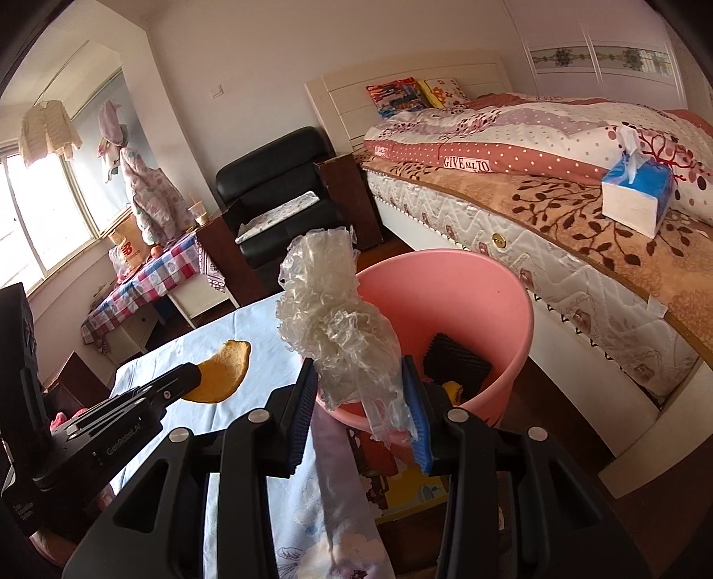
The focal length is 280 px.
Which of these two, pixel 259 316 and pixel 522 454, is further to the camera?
pixel 259 316

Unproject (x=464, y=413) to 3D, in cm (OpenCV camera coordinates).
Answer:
(3.4, 3.8, 7.7)

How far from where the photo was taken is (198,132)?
5.032 feet

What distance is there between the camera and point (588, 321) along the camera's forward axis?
0.34 metres

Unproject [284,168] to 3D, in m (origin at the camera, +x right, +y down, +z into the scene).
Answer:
(-0.494, -0.844, 1.667)

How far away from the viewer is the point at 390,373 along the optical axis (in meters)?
0.10

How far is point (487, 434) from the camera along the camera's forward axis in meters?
0.07

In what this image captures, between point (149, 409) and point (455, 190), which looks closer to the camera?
point (149, 409)

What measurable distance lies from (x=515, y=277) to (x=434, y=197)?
60.6cm

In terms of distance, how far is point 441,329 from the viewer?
1.255 feet

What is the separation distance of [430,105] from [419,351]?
193.7 cm

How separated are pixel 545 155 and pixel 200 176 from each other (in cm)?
202.9

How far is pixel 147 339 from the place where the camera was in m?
1.62

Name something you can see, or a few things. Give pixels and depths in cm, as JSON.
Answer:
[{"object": "peel", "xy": [223, 372], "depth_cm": 17.6}]

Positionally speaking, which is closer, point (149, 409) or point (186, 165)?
point (149, 409)

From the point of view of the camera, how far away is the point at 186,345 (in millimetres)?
422

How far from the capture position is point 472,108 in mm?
1384

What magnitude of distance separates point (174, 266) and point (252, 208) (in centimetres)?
64.2
